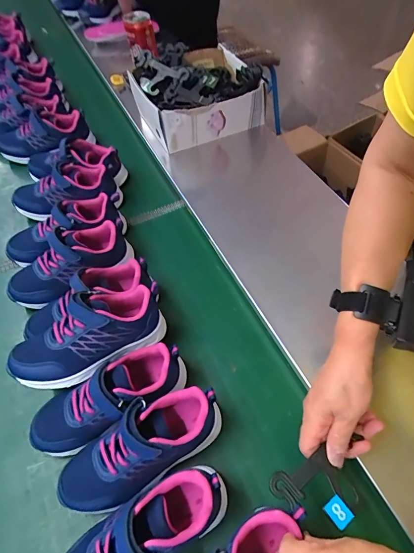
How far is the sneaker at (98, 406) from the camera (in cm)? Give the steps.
Edge pixels: (31, 444), (179, 353)
Actual size across the line of sight: about 19.8 cm
Size in the image = sqrt((179 - 31)^2 + (444 - 353)^2) = 174 px
Focal length: about 350 px
Distance from the camera = focal length * actual size / size in the image = 350 * 19.8 / 174 = 39.8 cm
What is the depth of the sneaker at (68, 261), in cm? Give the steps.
Edge pixels: (7, 291), (121, 229)
Actual size across the line of sight: about 18.9 cm
Size in the image = sqrt((121 - 7)^2 + (291 - 229)^2) = 130 px
Distance from the camera = focal length * actual size / size in the image = 350 * 18.9 / 130 = 50.9 cm
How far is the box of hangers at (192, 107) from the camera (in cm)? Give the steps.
Edge pixels: (131, 93), (265, 93)
Actual size across the line of sight: about 27.6 cm
Size in the image = 265 - 131 = 134 px
Distance from the camera = focal length * actual size / size in the image = 350 * 27.6 / 134 = 72.1 cm
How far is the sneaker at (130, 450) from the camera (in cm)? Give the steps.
Edge pixels: (59, 499), (215, 394)
Actual size across the line of sight: about 20.0 cm
Size in the image = sqrt((215 - 59)^2 + (499 - 394)^2) = 188 px
Distance from the camera = focal length * actual size / size in the image = 350 * 20.0 / 188 = 37.2 cm
